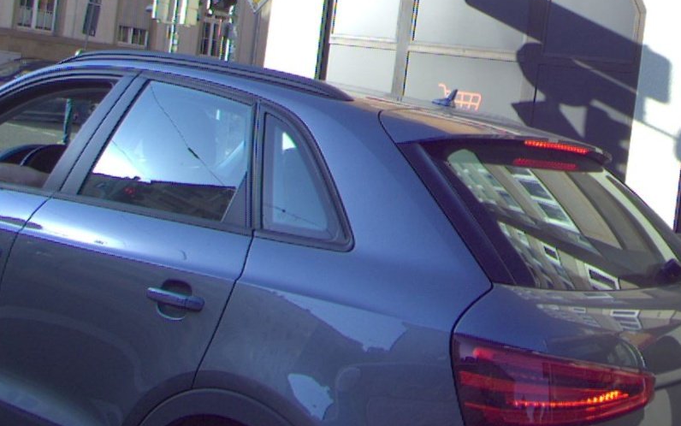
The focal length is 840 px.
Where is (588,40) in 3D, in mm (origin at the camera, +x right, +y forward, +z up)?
(2948, 9686, 1981)

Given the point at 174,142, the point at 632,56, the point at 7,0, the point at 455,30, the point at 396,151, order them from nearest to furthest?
the point at 396,151 < the point at 174,142 < the point at 632,56 < the point at 455,30 < the point at 7,0

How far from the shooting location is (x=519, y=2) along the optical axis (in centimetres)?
1028

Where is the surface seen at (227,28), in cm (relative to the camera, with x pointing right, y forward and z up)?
(-420, 3355, 689)

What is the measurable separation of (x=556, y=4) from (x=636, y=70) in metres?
1.32

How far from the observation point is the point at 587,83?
972 centimetres

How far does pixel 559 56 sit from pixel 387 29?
8.99 ft

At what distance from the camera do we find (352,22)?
39.5ft

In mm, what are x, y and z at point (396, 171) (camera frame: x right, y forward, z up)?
(143, 2111, 100)

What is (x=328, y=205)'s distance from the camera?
3.44m

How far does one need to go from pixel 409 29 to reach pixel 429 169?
9.56 meters

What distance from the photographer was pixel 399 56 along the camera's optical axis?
11522 millimetres

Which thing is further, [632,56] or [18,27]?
[18,27]

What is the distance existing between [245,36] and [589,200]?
106 ft

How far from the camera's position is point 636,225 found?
243 cm

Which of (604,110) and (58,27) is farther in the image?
(58,27)

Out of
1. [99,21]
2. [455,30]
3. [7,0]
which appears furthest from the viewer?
[99,21]

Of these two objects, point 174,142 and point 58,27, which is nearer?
point 174,142

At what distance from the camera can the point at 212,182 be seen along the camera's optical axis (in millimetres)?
3131

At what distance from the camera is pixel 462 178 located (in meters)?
2.30

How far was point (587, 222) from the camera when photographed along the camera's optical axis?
8.52ft

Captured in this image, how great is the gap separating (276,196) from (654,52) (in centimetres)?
679

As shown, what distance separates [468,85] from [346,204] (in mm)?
7776
